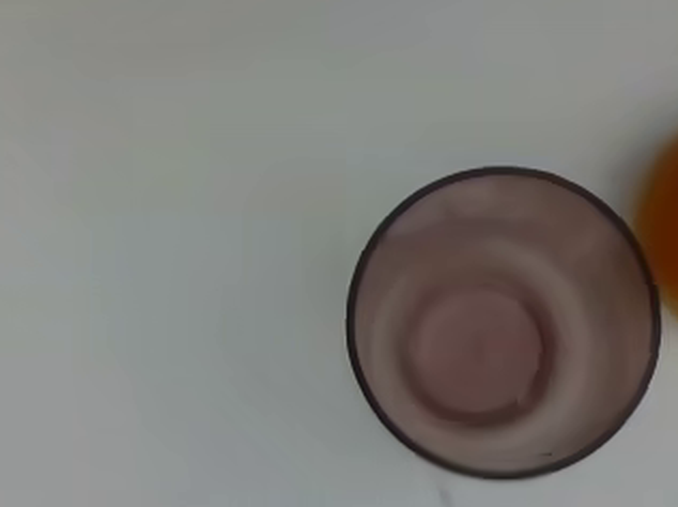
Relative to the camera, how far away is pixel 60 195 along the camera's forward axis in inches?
15.52

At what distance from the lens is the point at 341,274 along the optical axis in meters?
0.391

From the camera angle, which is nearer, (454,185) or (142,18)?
(454,185)

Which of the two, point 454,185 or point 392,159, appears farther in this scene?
point 392,159

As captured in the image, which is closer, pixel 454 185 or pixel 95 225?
pixel 454 185

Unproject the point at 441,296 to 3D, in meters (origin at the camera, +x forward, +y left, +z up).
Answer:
(0.390, -0.031, -0.013)

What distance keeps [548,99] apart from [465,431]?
0.104 metres

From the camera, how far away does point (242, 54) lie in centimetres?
39.9

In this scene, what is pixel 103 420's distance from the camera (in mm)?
386

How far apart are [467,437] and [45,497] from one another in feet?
0.413

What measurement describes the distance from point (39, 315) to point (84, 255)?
0.073 feet

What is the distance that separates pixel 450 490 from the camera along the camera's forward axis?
383 millimetres

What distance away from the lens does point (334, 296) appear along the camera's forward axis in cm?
39.1

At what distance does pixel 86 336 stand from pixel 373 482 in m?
0.096

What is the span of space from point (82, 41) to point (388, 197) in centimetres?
10.4

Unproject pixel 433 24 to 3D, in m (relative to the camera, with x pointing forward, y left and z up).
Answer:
(0.400, -0.029, 0.070)

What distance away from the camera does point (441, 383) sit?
0.387 meters

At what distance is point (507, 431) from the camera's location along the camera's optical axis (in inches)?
15.06

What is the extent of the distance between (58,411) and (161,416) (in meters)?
0.030

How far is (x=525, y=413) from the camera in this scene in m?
0.385

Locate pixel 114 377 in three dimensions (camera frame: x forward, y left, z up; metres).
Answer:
(0.388, 0.067, -0.037)
